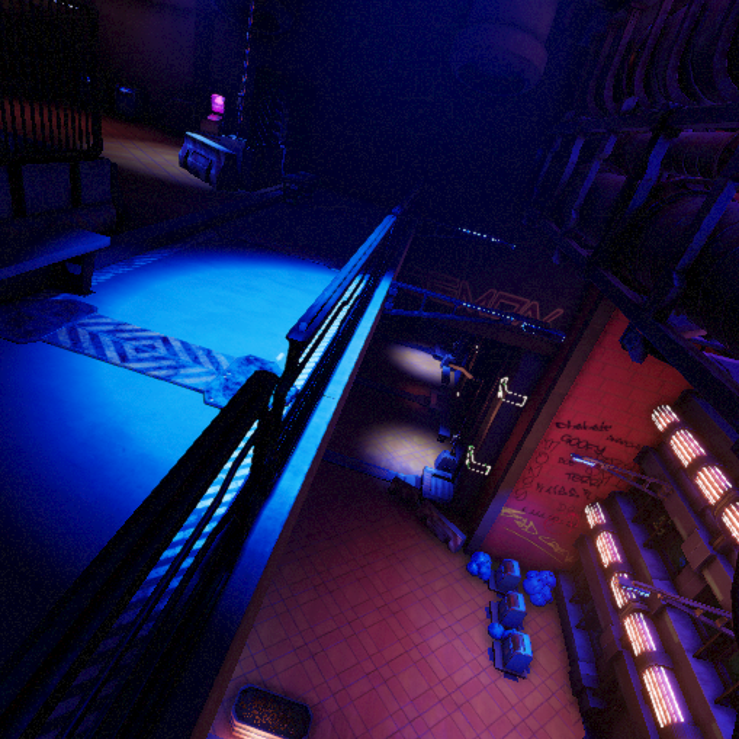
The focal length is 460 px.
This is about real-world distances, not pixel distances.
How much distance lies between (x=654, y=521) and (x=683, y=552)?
71.6 inches

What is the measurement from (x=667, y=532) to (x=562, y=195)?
37.4 feet

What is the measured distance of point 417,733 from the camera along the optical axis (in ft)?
45.2

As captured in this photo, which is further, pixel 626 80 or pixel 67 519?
pixel 626 80

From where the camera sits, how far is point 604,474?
1799 cm

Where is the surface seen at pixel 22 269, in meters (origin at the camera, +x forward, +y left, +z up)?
(4.22, 3.26, 0.93)

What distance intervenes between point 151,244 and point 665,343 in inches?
278

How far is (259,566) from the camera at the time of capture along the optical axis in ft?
8.84

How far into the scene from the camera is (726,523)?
12122mm

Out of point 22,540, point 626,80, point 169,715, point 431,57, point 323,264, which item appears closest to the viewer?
point 169,715

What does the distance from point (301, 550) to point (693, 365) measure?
16.8 metres

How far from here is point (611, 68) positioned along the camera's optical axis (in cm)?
1061

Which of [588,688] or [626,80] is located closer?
[626,80]

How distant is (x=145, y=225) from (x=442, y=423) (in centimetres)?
2292

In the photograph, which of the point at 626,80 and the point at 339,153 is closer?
the point at 626,80

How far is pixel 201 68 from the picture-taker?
18826 mm

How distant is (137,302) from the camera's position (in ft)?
18.1

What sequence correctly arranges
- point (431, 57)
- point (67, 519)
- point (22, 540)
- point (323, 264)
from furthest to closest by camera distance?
point (431, 57) → point (323, 264) → point (67, 519) → point (22, 540)

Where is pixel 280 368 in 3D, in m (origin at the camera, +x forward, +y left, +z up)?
(5.08, 0.99, 0.01)

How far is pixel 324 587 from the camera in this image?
17255 millimetres

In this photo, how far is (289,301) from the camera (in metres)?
6.80

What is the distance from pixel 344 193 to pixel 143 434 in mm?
14757

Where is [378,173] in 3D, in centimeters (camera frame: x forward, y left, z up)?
(1670, -25, 686)
